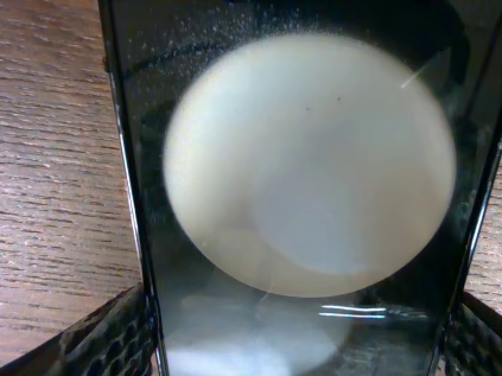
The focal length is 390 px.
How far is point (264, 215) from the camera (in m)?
0.078
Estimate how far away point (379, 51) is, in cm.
6.6
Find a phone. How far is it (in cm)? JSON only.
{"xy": [444, 14], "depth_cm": 6.4}
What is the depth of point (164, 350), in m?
0.097
